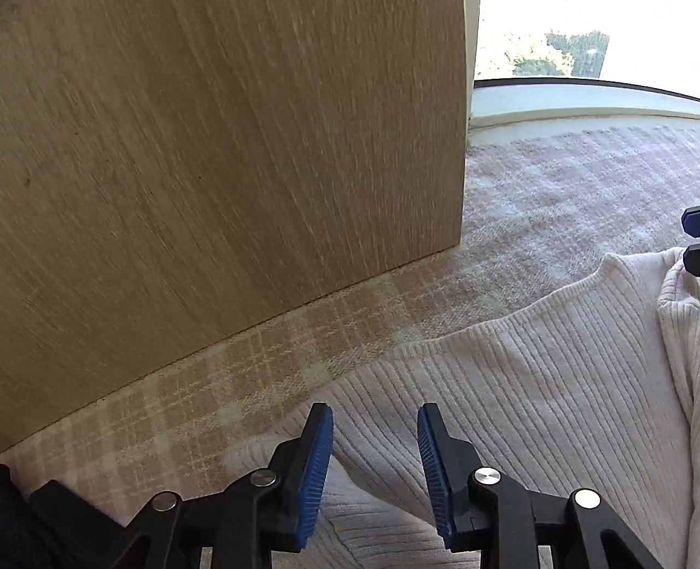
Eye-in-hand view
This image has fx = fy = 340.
The camera sees point (377, 206) at a depth of 162 millimetres.
Seen from the camera, point (302, 504) lies at a depth of 75 millimetres.
Point (213, 227) is more remote from the camera than point (452, 544) by 78 millimetres.
As for point (364, 514) and point (442, 203), the farther away is point (442, 203).
Point (209, 346) and point (452, 544) are 177 millimetres apart.
From the look of it, point (209, 346) is 195 millimetres from the camera.
